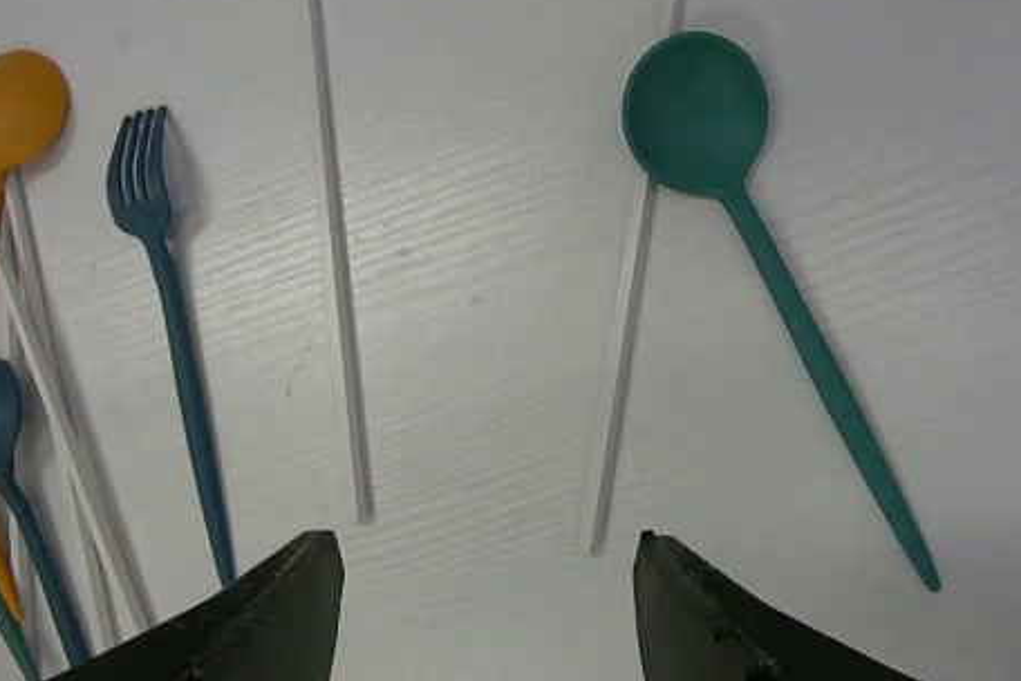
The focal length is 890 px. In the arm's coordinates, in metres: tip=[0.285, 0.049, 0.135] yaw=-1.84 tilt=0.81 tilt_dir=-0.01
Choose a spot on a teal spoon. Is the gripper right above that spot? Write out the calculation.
Teal spoon: pixel (782, 276)
Where the gripper would land: (601, 461)
Offset right in the picture ≈ 0.053 m
Offset up in the picture ≈ 0.055 m
Picture right, in the arm's axes = (cos(yaw), sin(yaw)) = (cos(-1.84), sin(-1.84)) = (-0.266, -0.964)
Picture up, in the arm's axes = (-sin(yaw), cos(yaw)) = (0.964, -0.266)
Move = offset right * picture right + offset up * picture up = 0.053 * (-0.266, -0.964) + 0.055 * (0.964, -0.266) = (0.039, -0.066) m
Target = tip + move = (0.285, 0.049) + (0.039, -0.066) = (0.324, -0.017) m
Distance to move = sqrt(0.039^2 + (-0.066)^2) = 0.077 m
Lined up (within 0.02 m)? 0.077 >= 0.02, so no
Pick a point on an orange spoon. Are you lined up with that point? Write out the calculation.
Orange spoon: pixel (10, 119)
Where the gripper would land: (601, 461)
Offset right in the picture ≈ -0.215 m
Offset up in the picture ≈ 0.120 m
Picture right, in the arm's axes = (cos(yaw), sin(yaw)) = (cos(-1.84), sin(-1.84)) = (-0.266, -0.964)
Picture up, in the arm's axes = (-sin(yaw), cos(yaw)) = (0.964, -0.266)
Move = offset right * picture right + offset up * picture up = -0.215 * (-0.266, -0.964) + 0.120 * (0.964, -0.266) = (0.173, 0.175) m
Target = tip + move = (0.285, 0.049) + (0.173, 0.175) = (0.458, 0.224) m
Distance to move = sqrt(0.173^2 + 0.175^2) = 0.246 m
Lined up (within 0.02 m)? 0.246 >= 0.02, so no
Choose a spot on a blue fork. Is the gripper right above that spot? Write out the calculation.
Blue fork: pixel (175, 319)
Where the gripper would land: (601, 461)
Offset right in the picture ≈ -0.150 m
Offset up in the picture ≈ 0.047 m
Picture right, in the arm's axes = (cos(yaw), sin(yaw)) = (cos(-1.84), sin(-1.84)) = (-0.266, -0.964)
Picture up, in the arm's axes = (-sin(yaw), cos(yaw)) = (0.964, -0.266)
Move = offset right * picture right + offset up * picture up = -0.150 * (-0.266, -0.964) + 0.047 * (0.964, -0.266) = (0.085, 0.132) m
Target = tip + move = (0.285, 0.049) + (0.085, 0.132) = (0.370, 0.181) m
Distance to move = sqrt(0.085^2 + 0.132^2) = 0.157 m
Lined up (within 0.02 m)? 0.157 >= 0.02, so no
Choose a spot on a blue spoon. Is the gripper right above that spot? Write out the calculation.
Blue spoon: pixel (1, 435)
Where the gripper would land: (601, 461)
Offset right in the picture ≈ -0.221 m
Offset up in the picture ≈ 0.004 m
Picture right, in the arm's axes = (cos(yaw), sin(yaw)) = (cos(-1.84), sin(-1.84)) = (-0.266, -0.964)
Picture up, in the arm's axes = (-sin(yaw), cos(yaw)) = (0.964, -0.266)
Move = offset right * picture right + offset up * picture up = -0.221 * (-0.266, -0.964) + 0.004 * (0.964, -0.266) = (0.063, 0.212) m
Target = tip + move = (0.285, 0.049) + (0.063, 0.212) = (0.348, 0.261) m
Distance to move = sqrt(0.063^2 + 0.212^2) = 0.221 m
Lined up (within 0.02 m)? 0.221 >= 0.02, so no
